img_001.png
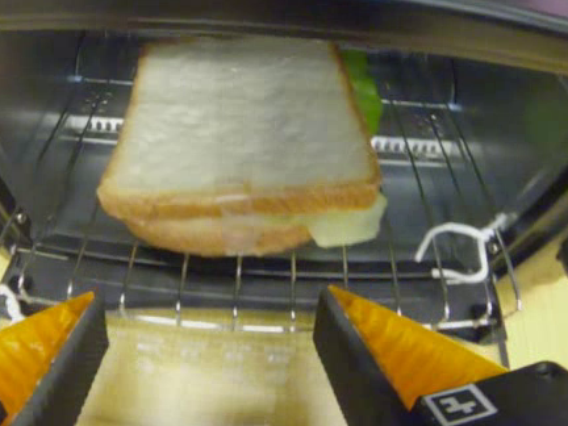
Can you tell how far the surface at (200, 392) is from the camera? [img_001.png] 200 millimeters
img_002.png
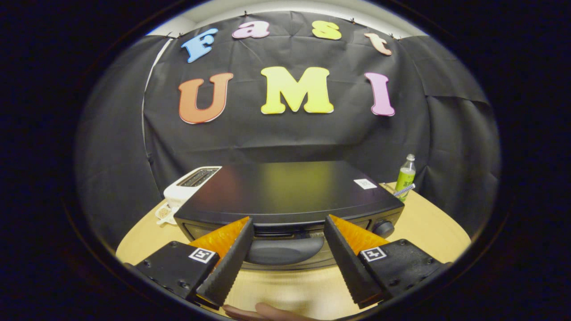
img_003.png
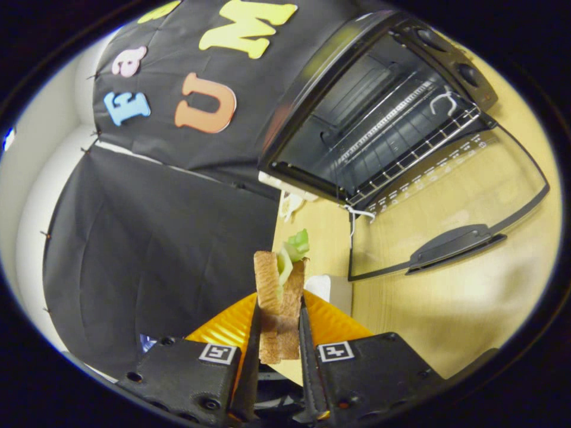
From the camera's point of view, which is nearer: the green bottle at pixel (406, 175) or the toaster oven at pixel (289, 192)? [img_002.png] the toaster oven
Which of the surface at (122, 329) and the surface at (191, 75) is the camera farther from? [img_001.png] the surface at (122, 329)
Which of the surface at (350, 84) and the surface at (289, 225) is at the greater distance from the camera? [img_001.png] the surface at (350, 84)
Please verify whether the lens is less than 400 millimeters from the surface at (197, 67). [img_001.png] yes
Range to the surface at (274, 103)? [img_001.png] 175 millimeters
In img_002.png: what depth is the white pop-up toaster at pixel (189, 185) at 289 millimeters
